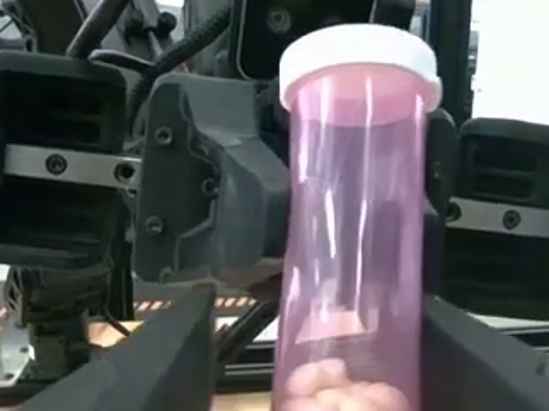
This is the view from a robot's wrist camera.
EE-frame vertical error the pink bottle near (360, 87) ... up 4.4 cm
in-plane offset from the tool axis to the round white cap near (357, 43) ... right 0.6 cm / up 5.0 cm
